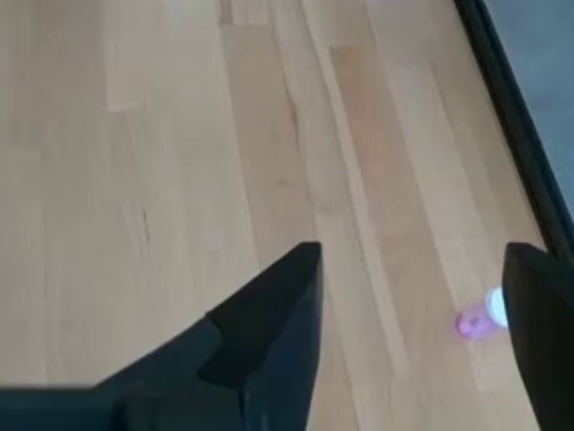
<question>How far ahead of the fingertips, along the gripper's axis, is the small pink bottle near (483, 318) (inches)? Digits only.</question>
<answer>10.5</answer>
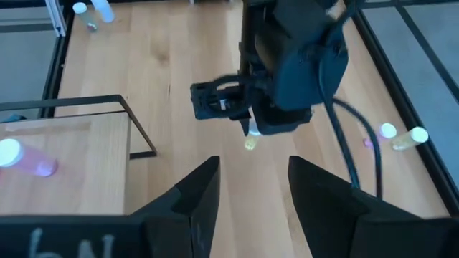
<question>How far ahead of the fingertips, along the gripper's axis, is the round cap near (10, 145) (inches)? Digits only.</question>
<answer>4.1</answer>
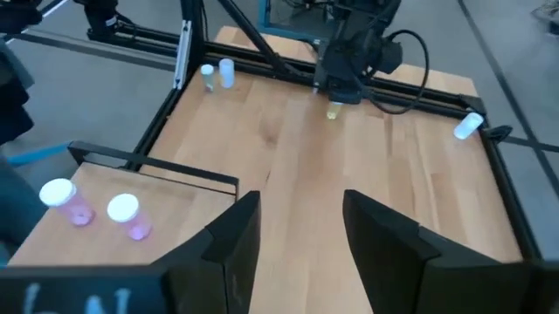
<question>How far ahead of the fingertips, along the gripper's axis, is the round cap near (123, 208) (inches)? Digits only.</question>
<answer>5.1</answer>
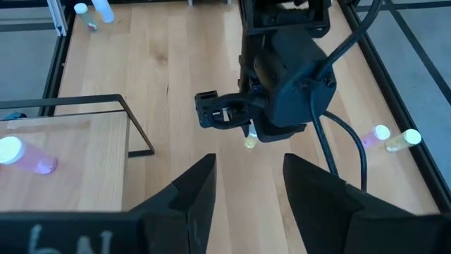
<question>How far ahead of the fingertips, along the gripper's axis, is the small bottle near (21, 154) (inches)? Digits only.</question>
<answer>4.0</answer>
